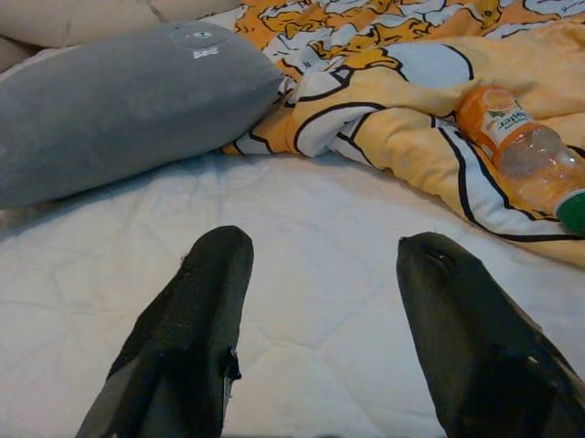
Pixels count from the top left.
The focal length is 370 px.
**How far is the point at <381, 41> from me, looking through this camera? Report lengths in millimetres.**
632 mm

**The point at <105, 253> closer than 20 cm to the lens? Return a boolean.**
false

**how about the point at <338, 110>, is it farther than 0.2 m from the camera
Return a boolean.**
true

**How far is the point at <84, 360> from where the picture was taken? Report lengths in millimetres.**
302 mm

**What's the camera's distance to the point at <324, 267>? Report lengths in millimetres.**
320 mm

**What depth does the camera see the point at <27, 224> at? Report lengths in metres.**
0.442 m

